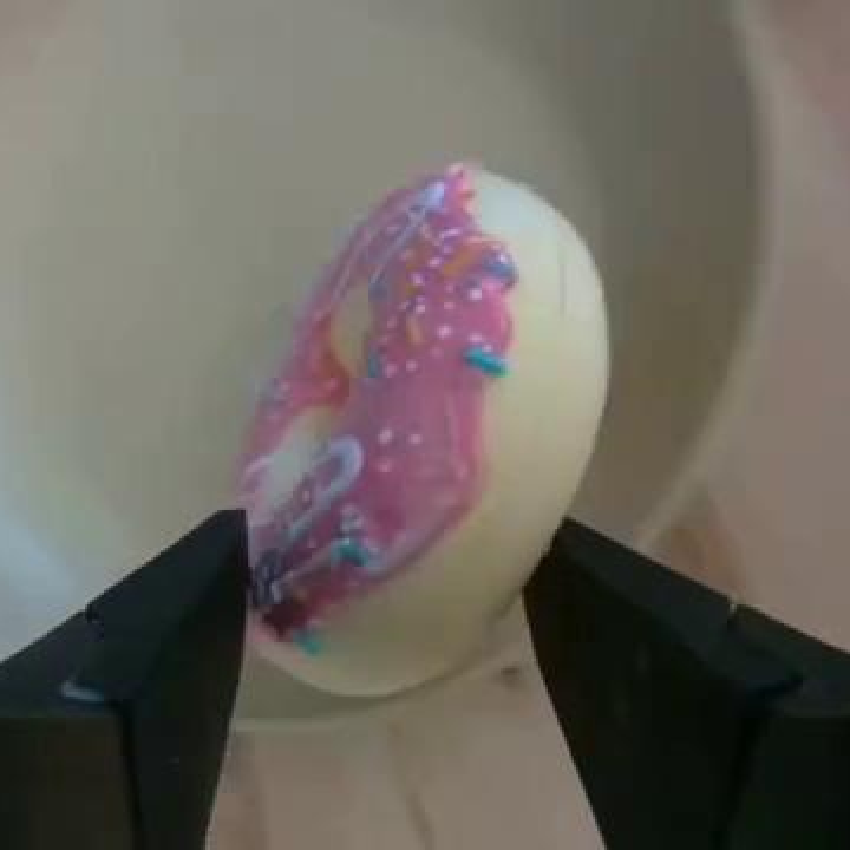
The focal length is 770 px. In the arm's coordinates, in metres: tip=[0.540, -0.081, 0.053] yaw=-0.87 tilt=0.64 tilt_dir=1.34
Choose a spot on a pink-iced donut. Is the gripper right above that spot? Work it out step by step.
Pink-iced donut: at (414, 437)
Where the gripper would land: (399, 550)
Offset right in the picture: about 0.011 m
Offset up in the picture: about 0.013 m
Picture right, in the arm's axes = (cos(yaw), sin(yaw)) = (cos(-0.87), sin(-0.87)) = (0.645, -0.764)
Picture up, in the arm's axes = (-sin(yaw), cos(yaw)) = (0.764, 0.645)
Move = offset right * picture right + offset up * picture up = 0.011 * (0.645, -0.764) + 0.013 * (0.764, 0.645) = (0.017, 0.000) m
Goal = tip + move = (0.540, -0.081) + (0.017, 0.000) = (0.557, -0.081) m
Length of the move = sqrt(0.017^2 + 0.000^2) = 0.017 m
Lined up (within 0.02 m)? 0.017 < 0.02, so yes
